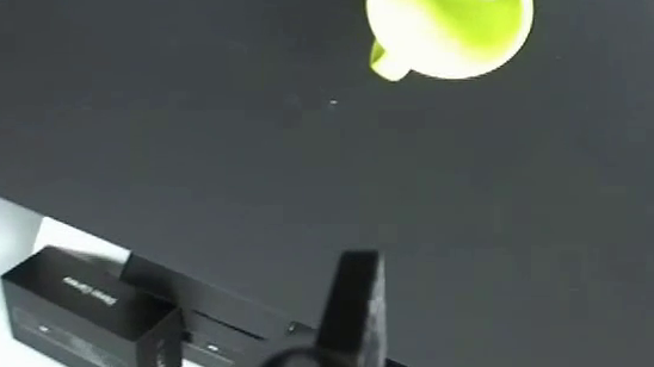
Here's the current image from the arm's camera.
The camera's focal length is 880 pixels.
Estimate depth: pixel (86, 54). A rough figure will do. Approximately 65 centimetres.
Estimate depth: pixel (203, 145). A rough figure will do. Approximately 70 centimetres.
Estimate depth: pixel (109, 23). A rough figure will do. Approximately 63 centimetres.
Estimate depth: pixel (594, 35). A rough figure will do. Approximately 56 centimetres.
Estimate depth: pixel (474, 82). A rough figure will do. Approximately 61 centimetres.
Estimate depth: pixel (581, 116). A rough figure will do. Approximately 61 centimetres.
